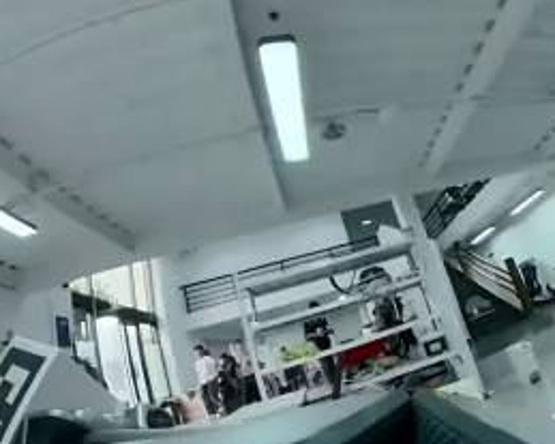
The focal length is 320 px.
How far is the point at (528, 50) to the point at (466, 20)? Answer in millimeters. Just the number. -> 788
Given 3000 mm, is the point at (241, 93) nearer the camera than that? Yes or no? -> yes
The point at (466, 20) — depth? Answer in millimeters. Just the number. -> 1867
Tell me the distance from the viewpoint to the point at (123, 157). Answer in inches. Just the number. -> 112.8
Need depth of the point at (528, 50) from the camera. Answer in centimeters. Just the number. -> 204.1
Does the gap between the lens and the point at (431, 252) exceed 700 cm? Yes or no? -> no
